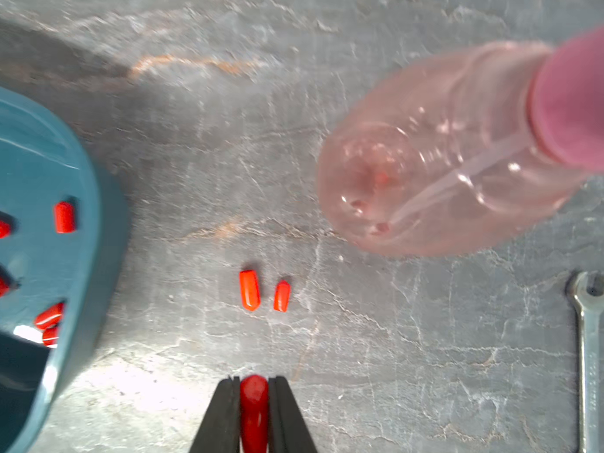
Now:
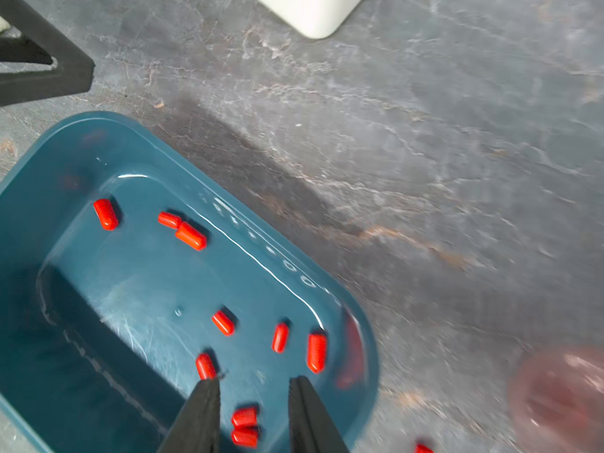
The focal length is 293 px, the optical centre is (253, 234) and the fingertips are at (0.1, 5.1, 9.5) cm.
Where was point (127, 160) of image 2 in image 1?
out of view
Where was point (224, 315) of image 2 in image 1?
out of view
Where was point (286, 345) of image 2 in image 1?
[77, 224]
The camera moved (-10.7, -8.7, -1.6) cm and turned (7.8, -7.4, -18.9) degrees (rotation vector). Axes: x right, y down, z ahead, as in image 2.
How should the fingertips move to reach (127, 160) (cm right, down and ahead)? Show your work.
Match in image 1: out of view, so can't triangulate
Depth ~ 22.7 cm
Right of the camera ~ -9.7 cm
Down from the camera ~ -5.3 cm
From the fingertips = (right, down, depth) - fingertips = (-9.7, -5.3, 22.7) - (0.1, 5.1, 9.5) = (-9.8, -10.4, 13.2) cm
If I closed now, would that point be between the fingertips? no
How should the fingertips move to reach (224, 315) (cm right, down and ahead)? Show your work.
Match in image 1: out of view, so can't triangulate
Depth ~ 21.7 cm
Right of the camera ~ -2.2 cm
Down from the camera ~ 5.6 cm
From the fingertips = (right, down, depth) - fingertips = (-2.2, 5.6, 21.7) - (0.1, 5.1, 9.5) = (-2.3, 0.5, 12.2) cm
If I closed now, would that point be between the fingertips? no
